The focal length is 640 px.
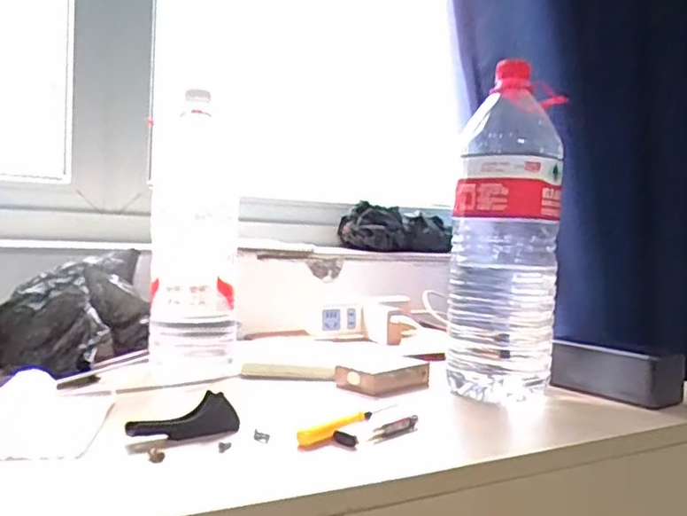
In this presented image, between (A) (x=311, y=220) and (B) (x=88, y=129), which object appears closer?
(B) (x=88, y=129)

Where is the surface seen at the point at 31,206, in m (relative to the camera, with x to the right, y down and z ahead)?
(-0.445, -0.074, 0.916)

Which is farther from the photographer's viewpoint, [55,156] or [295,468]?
[55,156]

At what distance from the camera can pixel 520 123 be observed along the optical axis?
628 millimetres

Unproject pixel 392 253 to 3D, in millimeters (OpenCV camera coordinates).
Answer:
(81, -8, 1055)

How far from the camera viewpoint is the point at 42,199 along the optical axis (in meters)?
0.93

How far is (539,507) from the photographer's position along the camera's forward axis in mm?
469

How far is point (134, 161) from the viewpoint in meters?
0.99

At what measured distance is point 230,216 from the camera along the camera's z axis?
68.9 centimetres

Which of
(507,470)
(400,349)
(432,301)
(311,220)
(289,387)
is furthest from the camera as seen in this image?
(311,220)

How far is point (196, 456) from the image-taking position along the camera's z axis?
1.464 feet

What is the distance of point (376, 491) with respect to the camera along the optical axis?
1.341 ft

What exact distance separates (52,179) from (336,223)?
1.521 feet

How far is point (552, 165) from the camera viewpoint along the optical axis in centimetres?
60.3

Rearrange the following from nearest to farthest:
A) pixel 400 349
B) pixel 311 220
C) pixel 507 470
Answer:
pixel 507 470 → pixel 400 349 → pixel 311 220

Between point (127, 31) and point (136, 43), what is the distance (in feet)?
0.07

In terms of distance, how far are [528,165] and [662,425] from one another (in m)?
0.25

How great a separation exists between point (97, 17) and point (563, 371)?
2.714ft

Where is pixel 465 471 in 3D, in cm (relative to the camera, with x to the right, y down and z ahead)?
(8.3, 14.6, 44.0)

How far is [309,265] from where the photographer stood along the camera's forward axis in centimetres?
98.2

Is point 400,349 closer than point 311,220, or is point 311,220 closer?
point 400,349

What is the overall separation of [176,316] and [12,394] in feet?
0.55

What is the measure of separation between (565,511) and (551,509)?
1.5 cm
